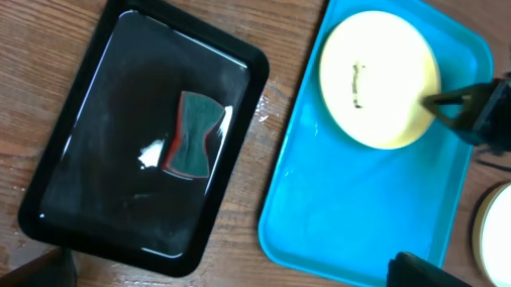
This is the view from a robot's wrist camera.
Operator: Is the black tray located at (x=81, y=149) positioned to the left or right of the gripper in this frame?
Robot: Left
Operator: Point to a sponge, then give the depth in mm.
Robot: (x=191, y=134), 385 mm
